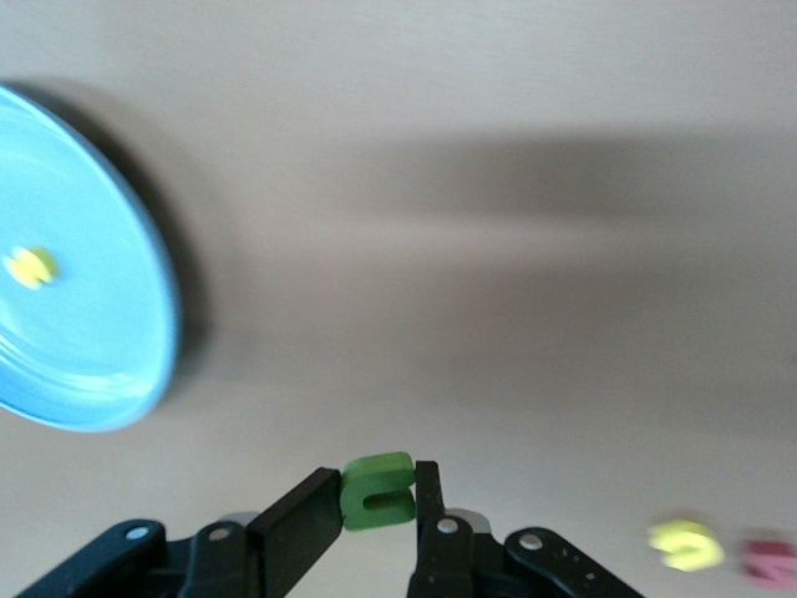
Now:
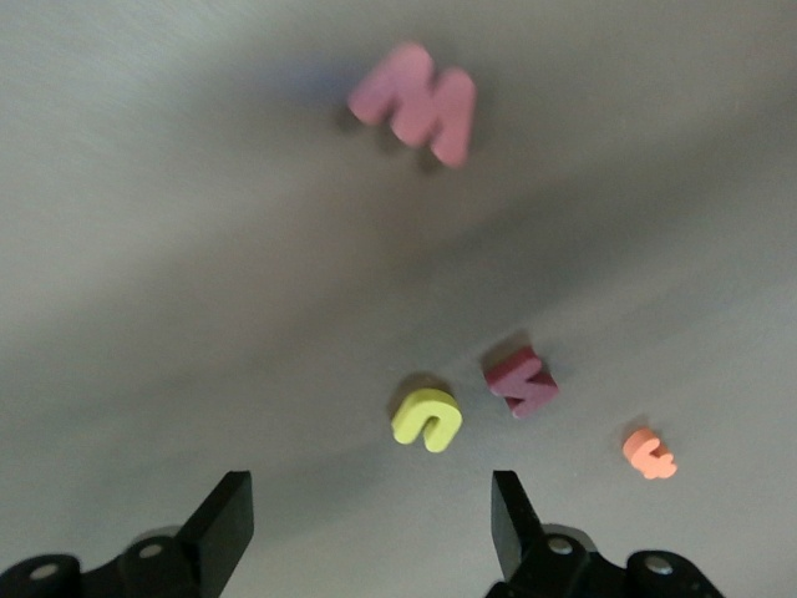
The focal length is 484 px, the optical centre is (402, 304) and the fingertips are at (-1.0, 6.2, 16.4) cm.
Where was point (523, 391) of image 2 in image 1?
[774, 572]
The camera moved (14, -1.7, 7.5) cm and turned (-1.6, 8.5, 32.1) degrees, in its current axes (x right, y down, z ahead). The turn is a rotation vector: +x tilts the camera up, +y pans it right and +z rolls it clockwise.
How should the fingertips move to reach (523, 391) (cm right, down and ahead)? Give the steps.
Same point in image 1: (774, 572)
Lens distortion: small
Corrected for the turn = (774, 572) rotated by (1.6, -8.5, -32.1) degrees = (740, 336)
Shift in x = 740 − 523 = 217 px
Pixels from centre = 740 − 402 = 338 px
Depth = (focal length × move right − pixels from centre × move ahead) / shift = (484 × 14 − 338 × 7.5) / 217 = (6776 − 2535) / 217 = 4241 / 217 = 19.5 cm
Right of the camera = (x − centre x) × depth / focal length = (523 − 402) × 19.5 / 484 = 4.9 cm
Down from the camera = (y − centre y) × depth / focal length = (391 − 304) × 19.5 / 484 = 3.5 cm
Offset = (right, down, depth) − fingertips = (4.9, 3.5, 19.5) − (-1.0, 6.2, 16.4) = (5.9, -2.7, 3.1) cm
Between the fingers? no
